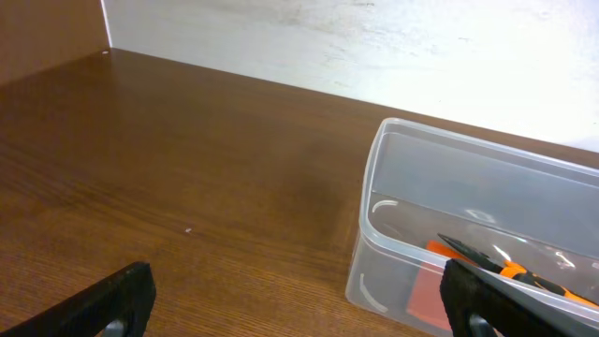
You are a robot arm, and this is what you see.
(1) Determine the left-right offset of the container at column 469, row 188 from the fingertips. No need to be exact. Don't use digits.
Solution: right eight inches
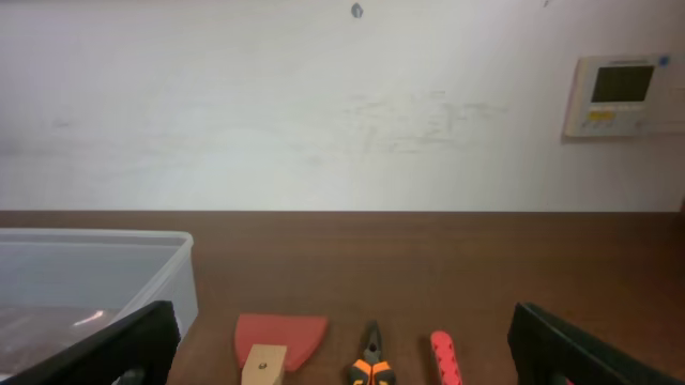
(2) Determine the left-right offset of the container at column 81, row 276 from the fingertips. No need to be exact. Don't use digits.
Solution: left eleven inches
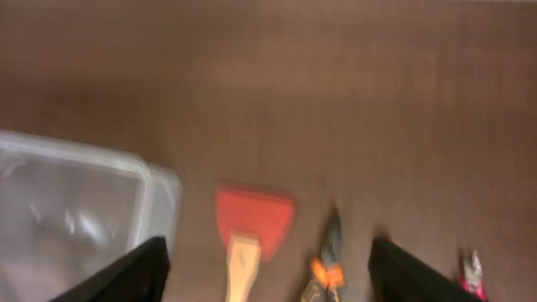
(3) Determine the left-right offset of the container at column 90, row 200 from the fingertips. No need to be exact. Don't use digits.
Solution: left ten inches
